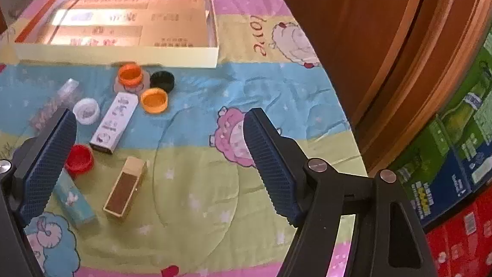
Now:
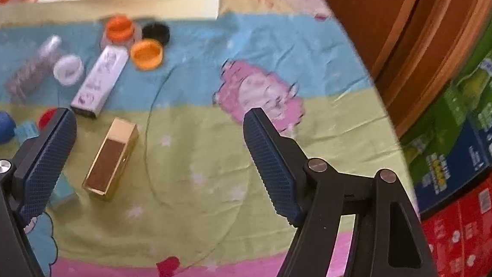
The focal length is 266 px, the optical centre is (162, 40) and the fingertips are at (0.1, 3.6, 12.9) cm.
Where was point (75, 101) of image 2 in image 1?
[93, 139]
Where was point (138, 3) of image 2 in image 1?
[146, 51]
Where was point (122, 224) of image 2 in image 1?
[134, 239]
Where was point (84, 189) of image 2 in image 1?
[103, 212]
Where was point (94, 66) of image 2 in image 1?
[109, 109]
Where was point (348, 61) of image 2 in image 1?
[329, 106]
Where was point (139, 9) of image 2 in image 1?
[147, 57]
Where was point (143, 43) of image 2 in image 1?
[151, 90]
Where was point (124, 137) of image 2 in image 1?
[136, 171]
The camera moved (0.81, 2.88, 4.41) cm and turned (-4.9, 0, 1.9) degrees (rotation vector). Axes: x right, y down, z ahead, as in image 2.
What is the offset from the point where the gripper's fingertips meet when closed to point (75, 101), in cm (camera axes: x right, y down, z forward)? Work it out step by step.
In image 1: (93, 139)
Lens distortion: small
With the camera's turn undone = (93, 139) rotated by (4.9, 0, -1.9) degrees = (98, 116)
Parallax in x = 98 - 75 = 23 px
Pixels from centre = 98 - 162 = -64 px
Depth = (focal length * move right - pixels from centre * move ahead) / parallax = (266 * 0.81 - (-64) * 4.41) / 23 = (215.46 - (-282.24)) / 23 = 497.7 / 23 = 21.6 cm
Right of the camera ~ -7.5 cm
Down from the camera ~ 5.2 cm
Offset = (right, down, depth) - fingertips = (-7.5, 5.2, 21.6) - (0.1, 3.6, 12.9) = (-7.6, 1.6, 8.7) cm
Would closing now pinch that exact spot? no
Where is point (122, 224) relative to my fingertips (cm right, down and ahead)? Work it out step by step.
In image 1: (134, 239)
Lens distortion: too large to triangulate
Depth ~ 14.5 cm
Right of the camera ~ -2.6 cm
Down from the camera ~ 12.2 cm
Offset = (right, down, depth) - fingertips = (-2.6, 12.2, 14.5) - (0.1, 3.6, 12.9) = (-2.7, 8.6, 1.6) cm
Would closing now pinch that exact spot? no
